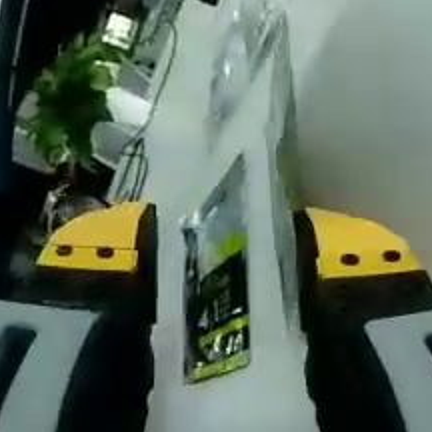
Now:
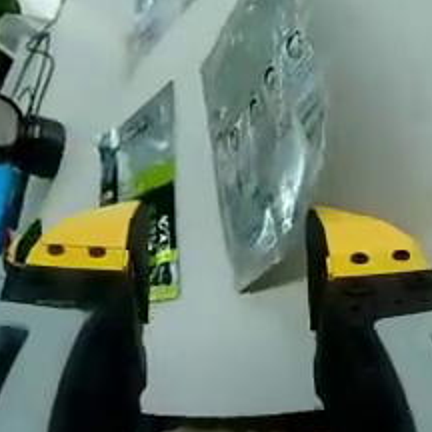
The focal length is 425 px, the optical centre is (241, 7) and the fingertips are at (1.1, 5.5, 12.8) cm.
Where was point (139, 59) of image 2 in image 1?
[216, 139]
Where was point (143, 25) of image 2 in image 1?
[216, 104]
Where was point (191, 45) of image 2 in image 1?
[256, 111]
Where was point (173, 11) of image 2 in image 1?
[242, 85]
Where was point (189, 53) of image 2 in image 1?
[255, 120]
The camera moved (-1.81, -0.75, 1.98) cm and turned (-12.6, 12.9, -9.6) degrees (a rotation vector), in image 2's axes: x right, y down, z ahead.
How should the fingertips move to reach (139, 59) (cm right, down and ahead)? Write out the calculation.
Match in image 1: (216, 139)
Lens distortion: too large to triangulate
Depth by eye ≈ 28.3 cm
Right of the camera ≈ -7.0 cm
Down from the camera ≈ 3.6 cm
From the fingertips = (right, down, depth) - fingertips = (-7.0, 3.6, 28.3) - (1.1, 5.5, 12.8) = (-8.1, -1.9, 15.5) cm
Is that point where the fingertips would close? no
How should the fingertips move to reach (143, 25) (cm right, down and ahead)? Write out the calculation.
Match in image 1: (216, 104)
Lens distortion: too large to triangulate
Depth by eye ≈ 30.2 cm
Right of the camera ≈ -7.2 cm
Down from the camera ≈ 1.3 cm
From the fingertips = (right, down, depth) - fingertips = (-7.2, 1.3, 30.2) - (1.1, 5.5, 12.8) = (-8.3, -4.2, 17.4) cm
Is that point where the fingertips would close? no
